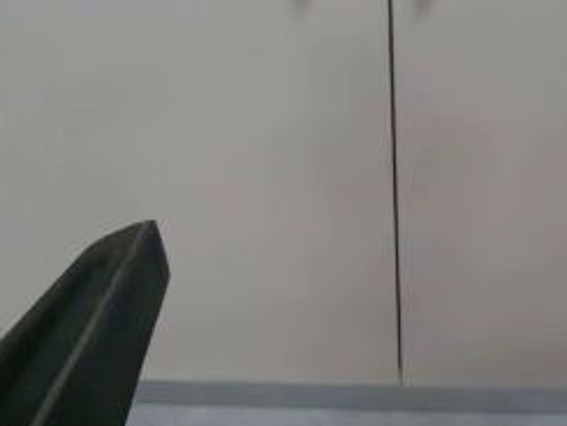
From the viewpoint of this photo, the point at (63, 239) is 721 millimetres away.
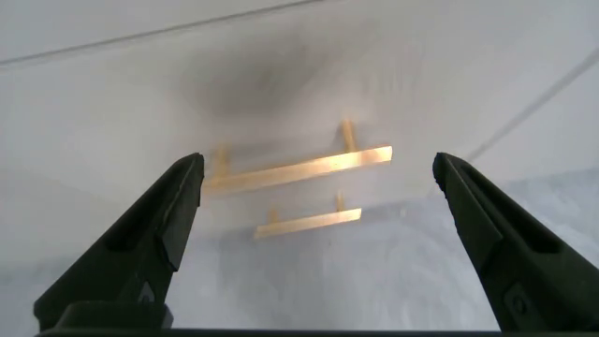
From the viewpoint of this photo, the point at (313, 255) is 662 millimetres away.
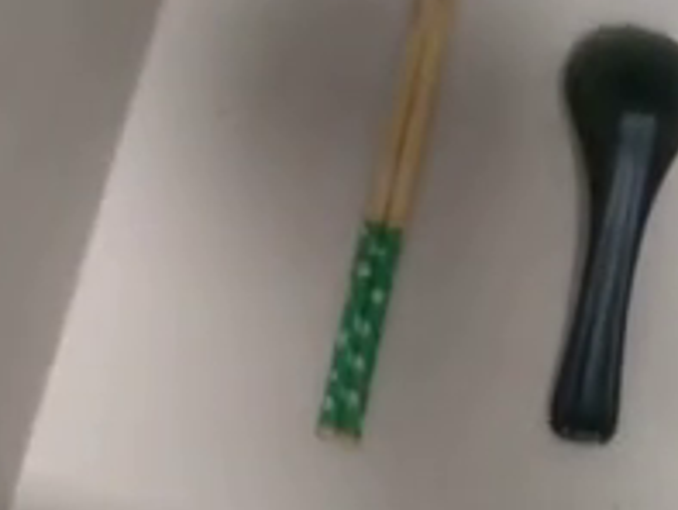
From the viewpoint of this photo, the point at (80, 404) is 369 millimetres away.
